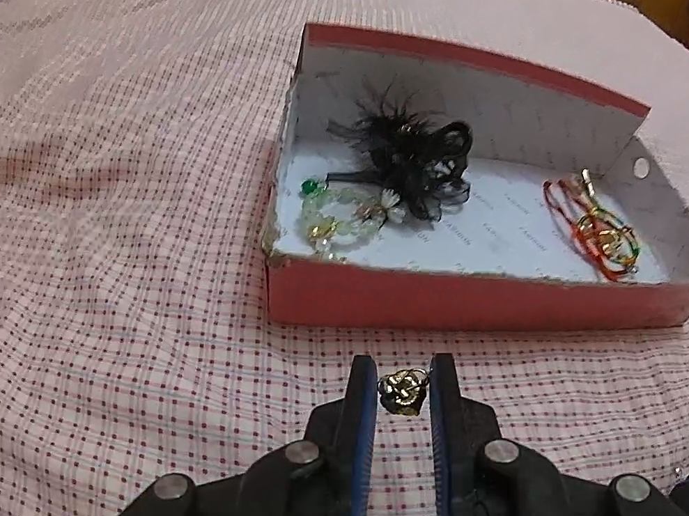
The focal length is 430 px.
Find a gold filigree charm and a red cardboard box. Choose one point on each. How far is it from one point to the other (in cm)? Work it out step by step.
Gold filigree charm: pixel (403, 393), depth ≈ 11.9 cm
Red cardboard box: pixel (476, 302), depth ≈ 18.2 cm
Difference across the image ≈ 3.8 cm
Depth difference = 18.2 − 11.9 = 6.3 cm
Straight-line distance = √(difference across the image² + depth difference²) = √(3.8² + 6.3²) = 7.4 cm
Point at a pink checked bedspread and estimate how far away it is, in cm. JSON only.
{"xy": [93, 309], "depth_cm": 15.8}
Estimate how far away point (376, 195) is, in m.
0.251
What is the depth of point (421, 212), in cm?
24.4
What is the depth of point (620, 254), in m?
0.268
